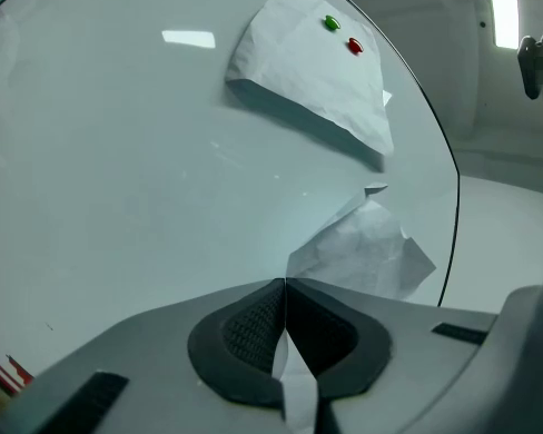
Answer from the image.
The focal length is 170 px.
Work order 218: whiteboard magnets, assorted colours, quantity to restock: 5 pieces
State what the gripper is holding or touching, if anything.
The gripper is pinching a piece of white paper.
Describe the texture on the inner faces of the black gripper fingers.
a fine, bumpy grid
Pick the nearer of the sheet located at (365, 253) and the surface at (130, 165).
In this photo, of the sheet located at (365, 253) and the surface at (130, 165), the one closer to the camera is the surface at (130, 165).
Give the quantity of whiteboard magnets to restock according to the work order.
5 pieces
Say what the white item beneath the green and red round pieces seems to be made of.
It seems to be made of paper.
